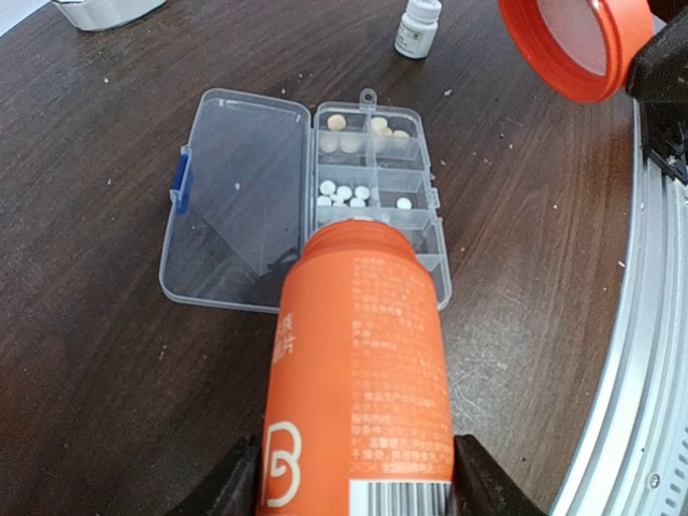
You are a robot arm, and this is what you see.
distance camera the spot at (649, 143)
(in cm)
27.6cm.
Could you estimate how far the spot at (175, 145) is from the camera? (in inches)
7.8in.
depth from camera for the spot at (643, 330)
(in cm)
19.6cm.
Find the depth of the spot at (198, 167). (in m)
0.194m.
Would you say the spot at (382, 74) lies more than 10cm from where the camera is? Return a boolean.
True
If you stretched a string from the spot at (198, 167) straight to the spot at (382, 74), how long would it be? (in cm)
15.3cm.
